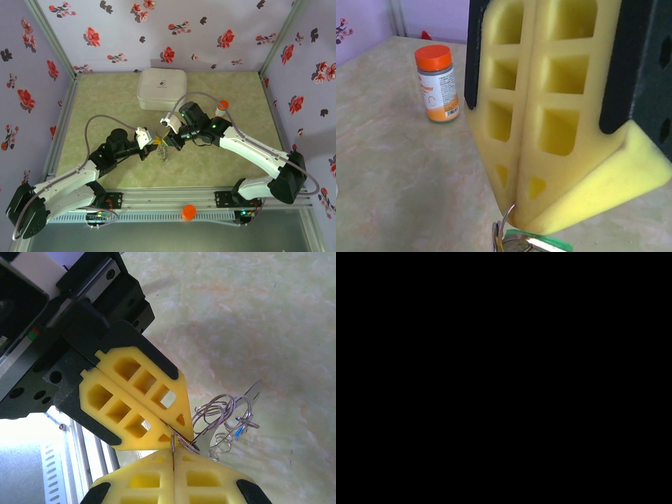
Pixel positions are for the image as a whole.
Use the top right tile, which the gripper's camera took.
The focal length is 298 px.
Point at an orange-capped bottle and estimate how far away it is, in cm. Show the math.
Pixel: (437, 83)
Edge pixels: (430, 44), (446, 121)
Span in pixels = sqrt((446 - 430)^2 + (121 - 44)^2) = 79 px
Actual span: about 11.5 cm
Depth = focal length * actual span / span in pixels = 298 * 11.5 / 79 = 43.4 cm
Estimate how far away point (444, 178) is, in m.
0.388
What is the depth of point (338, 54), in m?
0.678
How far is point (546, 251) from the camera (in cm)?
9.3
